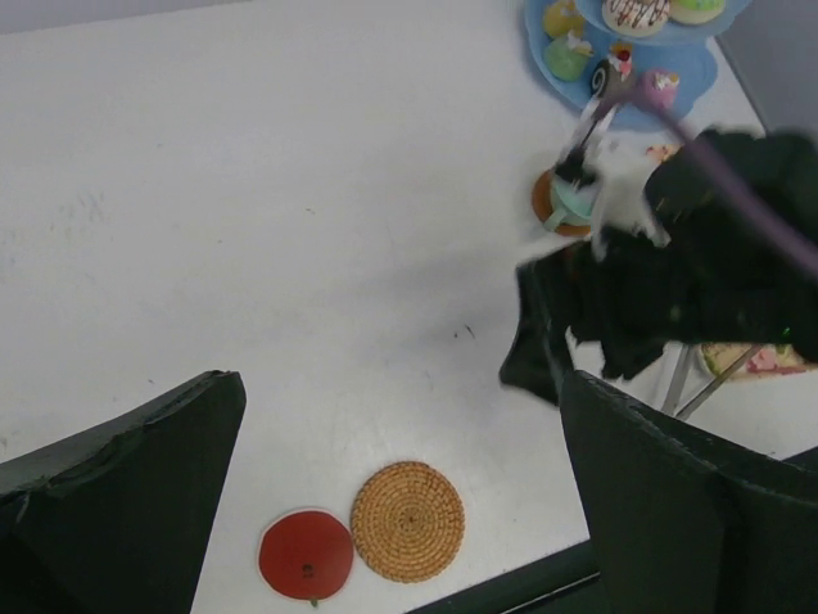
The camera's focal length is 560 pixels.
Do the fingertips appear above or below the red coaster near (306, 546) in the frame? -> above
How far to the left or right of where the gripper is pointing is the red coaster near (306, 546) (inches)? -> 3 left
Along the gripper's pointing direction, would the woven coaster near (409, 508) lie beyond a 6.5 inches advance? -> no
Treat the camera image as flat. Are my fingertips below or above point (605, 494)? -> above
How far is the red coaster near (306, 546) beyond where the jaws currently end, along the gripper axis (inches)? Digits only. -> 3
